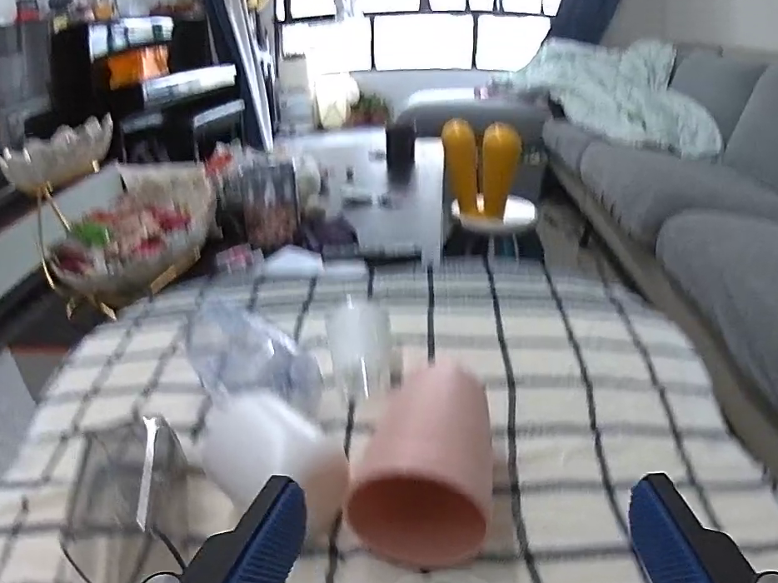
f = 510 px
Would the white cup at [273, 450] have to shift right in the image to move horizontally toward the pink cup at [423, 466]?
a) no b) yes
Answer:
b
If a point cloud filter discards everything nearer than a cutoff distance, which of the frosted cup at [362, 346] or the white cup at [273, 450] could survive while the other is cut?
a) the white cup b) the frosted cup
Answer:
b
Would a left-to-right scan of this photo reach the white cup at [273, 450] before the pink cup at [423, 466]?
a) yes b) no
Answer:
a
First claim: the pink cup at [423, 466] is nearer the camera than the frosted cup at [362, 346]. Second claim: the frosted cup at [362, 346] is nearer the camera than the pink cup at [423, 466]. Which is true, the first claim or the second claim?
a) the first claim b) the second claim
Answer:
a
